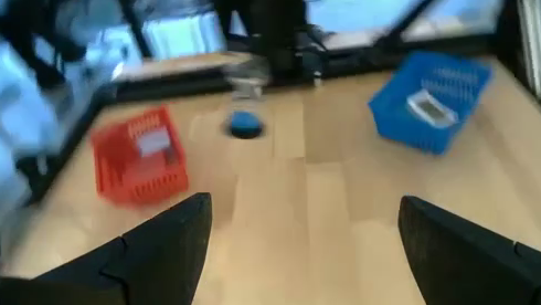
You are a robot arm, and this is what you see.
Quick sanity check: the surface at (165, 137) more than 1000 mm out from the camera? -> no
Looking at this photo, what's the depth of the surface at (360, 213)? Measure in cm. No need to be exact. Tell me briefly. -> The surface at (360, 213) sits 41 cm from the camera.
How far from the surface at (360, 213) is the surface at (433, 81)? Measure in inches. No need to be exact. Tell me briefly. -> From the surface at (433, 81) to the surface at (360, 213) it is 10 in.
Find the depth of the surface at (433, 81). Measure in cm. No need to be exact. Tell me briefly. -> From the lens, the surface at (433, 81) is about 54 cm away.
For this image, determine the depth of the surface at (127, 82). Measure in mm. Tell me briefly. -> The z-distance from the camera to the surface at (127, 82) is 707 mm.
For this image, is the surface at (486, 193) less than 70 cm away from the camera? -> yes
